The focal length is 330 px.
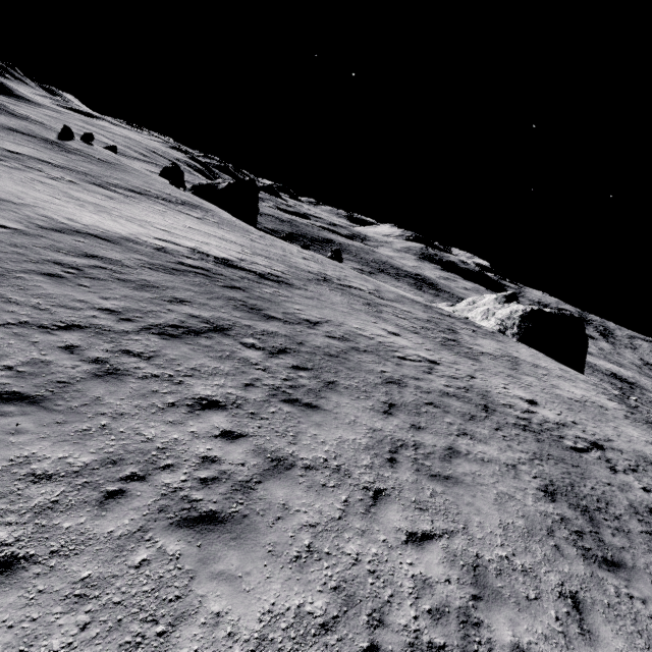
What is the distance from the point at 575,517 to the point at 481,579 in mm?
5033

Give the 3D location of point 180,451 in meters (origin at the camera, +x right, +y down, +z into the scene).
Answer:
(-2.64, 2.28, 5.92)

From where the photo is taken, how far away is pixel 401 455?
27.6 feet

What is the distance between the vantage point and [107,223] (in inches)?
677

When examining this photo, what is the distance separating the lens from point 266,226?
76938mm

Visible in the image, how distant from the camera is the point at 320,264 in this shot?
3148 cm

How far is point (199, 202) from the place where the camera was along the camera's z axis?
40.7 meters

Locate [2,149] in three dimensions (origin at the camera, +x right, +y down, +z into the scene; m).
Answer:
(-24.05, -13.14, 24.23)

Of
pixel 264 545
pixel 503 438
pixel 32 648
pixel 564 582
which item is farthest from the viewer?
pixel 503 438

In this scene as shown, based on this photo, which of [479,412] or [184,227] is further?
[184,227]

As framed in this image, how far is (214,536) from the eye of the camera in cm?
479

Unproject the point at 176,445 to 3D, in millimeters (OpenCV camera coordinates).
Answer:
(-2749, 2205, 6004)

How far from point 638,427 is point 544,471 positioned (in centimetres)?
1548

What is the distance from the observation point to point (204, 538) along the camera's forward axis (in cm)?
471

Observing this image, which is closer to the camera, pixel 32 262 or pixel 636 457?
pixel 32 262

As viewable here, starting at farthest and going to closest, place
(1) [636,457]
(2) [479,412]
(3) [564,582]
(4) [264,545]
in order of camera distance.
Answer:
1. (1) [636,457]
2. (2) [479,412]
3. (3) [564,582]
4. (4) [264,545]

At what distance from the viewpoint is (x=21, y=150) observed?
2678 cm

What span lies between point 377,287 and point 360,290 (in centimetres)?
508

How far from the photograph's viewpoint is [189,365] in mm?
8469

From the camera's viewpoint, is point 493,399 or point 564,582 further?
point 493,399

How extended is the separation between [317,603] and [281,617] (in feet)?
1.82

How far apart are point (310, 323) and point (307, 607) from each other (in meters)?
11.4

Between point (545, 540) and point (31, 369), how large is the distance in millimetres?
11616
